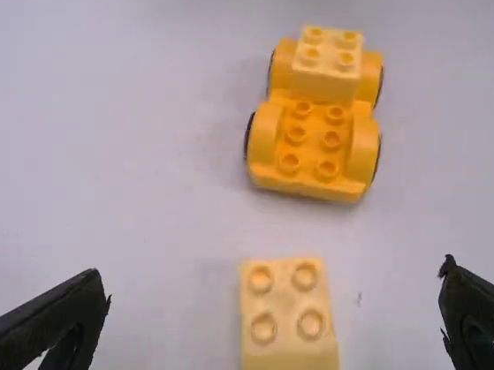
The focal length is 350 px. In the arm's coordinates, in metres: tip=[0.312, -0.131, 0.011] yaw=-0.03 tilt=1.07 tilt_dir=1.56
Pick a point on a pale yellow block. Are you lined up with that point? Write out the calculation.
Pale yellow block: at (324, 79)
Going straight down, the gripper lands at: (277, 310)
Offset right in the image ≈ 0.024 m
Offset up in the image ≈ 0.097 m
Image right, in the arm's axes = (cos(yaw), sin(yaw)) = (cos(-0.03), sin(-0.03)) = (1.000, -0.030)
Image up, in the arm's axes = (-sin(yaw), cos(yaw)) = (0.030, 1.000)
Move = offset right × image right + offset up × image up = 0.024 × (1.000, -0.030) + 0.097 × (0.030, 1.000) = (0.027, 0.096) m
Goal = tip + move = (0.312, -0.131) + (0.027, 0.096) = (0.339, -0.035) m
Distance to move = √(0.027² + 0.096²) = 0.100 m
Lined up (within 0.02 m)? 0.100 ≥ 0.02, so no
